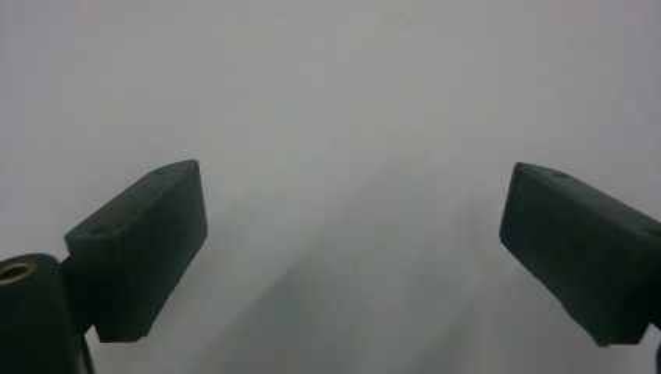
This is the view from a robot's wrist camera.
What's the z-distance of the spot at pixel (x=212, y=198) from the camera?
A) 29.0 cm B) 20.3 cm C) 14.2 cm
C
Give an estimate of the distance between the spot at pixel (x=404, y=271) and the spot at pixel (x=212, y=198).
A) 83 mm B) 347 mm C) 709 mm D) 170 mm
A
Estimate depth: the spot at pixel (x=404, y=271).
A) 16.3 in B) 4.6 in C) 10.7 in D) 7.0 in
B
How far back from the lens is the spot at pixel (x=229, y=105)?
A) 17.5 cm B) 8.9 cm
A
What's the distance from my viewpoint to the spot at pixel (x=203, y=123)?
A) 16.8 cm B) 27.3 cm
A
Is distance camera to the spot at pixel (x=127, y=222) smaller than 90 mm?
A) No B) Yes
B
